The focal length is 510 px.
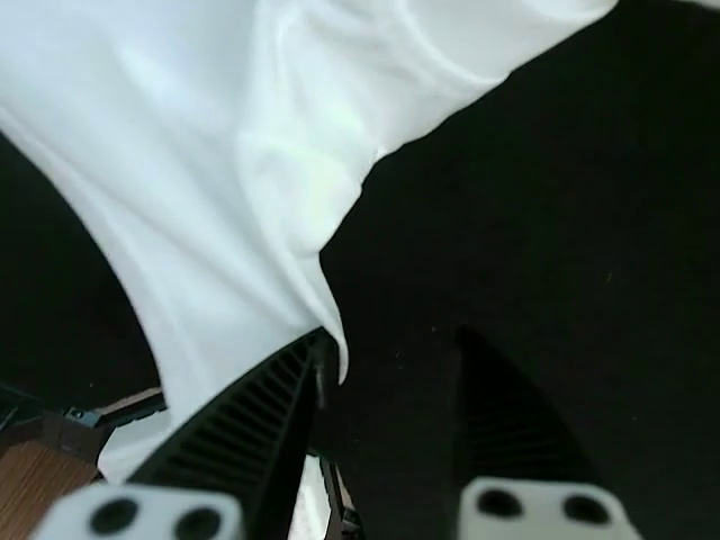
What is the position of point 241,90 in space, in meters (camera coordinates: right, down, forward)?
(-0.028, -0.043, 0.128)

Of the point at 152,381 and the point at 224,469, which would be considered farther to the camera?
the point at 152,381

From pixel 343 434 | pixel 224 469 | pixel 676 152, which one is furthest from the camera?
pixel 343 434

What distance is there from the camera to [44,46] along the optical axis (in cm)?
13.1

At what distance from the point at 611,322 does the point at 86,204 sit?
16.2 cm

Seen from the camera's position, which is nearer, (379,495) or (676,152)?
(676,152)

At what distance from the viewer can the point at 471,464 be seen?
0.279 feet

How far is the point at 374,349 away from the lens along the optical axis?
0.591 feet

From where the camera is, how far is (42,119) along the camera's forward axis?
0.139m

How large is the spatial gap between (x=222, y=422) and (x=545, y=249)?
99 mm

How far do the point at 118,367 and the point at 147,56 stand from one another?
135mm

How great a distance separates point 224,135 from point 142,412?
0.153m

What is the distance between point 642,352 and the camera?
0.162 metres

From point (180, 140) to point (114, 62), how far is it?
24 millimetres

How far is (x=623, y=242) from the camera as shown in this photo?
140 millimetres

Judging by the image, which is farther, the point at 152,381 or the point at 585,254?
the point at 152,381

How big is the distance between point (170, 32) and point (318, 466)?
18.5 cm

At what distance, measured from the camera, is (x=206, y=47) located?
0.413 ft

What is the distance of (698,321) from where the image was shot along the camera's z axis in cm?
15.2

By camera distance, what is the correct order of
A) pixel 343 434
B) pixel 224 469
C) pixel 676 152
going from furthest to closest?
pixel 343 434 > pixel 676 152 > pixel 224 469

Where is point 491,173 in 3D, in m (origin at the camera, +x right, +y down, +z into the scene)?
(0.036, -0.023, 0.134)

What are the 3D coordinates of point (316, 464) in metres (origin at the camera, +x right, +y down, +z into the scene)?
(-0.017, 0.091, 0.230)

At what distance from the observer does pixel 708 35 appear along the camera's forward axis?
0.107 m
